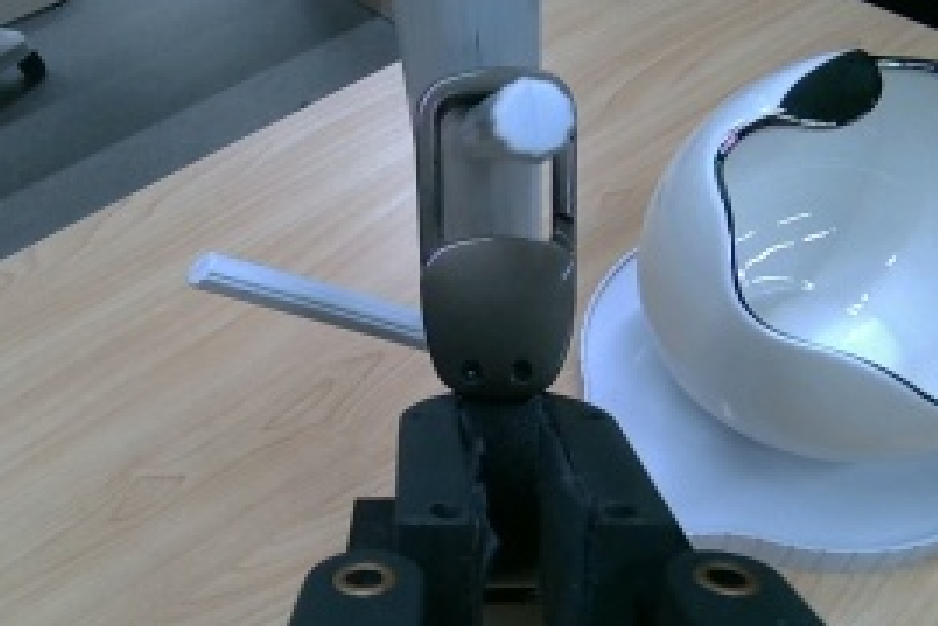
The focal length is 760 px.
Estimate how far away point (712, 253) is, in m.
0.220
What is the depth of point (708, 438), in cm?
27.8
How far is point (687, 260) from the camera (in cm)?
22.9
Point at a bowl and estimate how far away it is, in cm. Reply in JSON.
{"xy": [869, 232], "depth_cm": 28.5}
